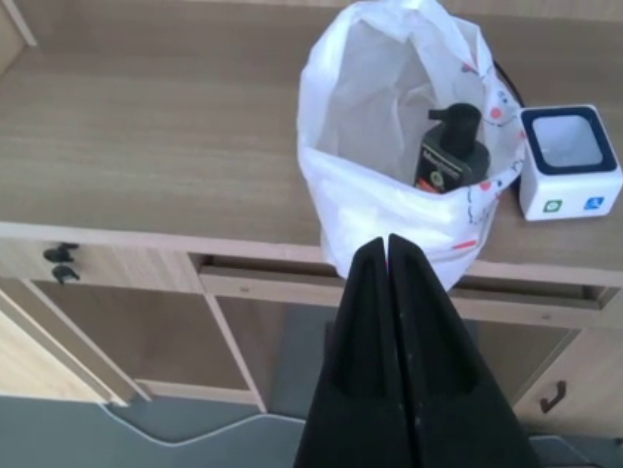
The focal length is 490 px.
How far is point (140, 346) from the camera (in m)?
1.076
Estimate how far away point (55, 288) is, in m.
0.764
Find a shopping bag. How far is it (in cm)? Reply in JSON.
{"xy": [350, 186], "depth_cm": 44.1}
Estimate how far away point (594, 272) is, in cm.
51.2
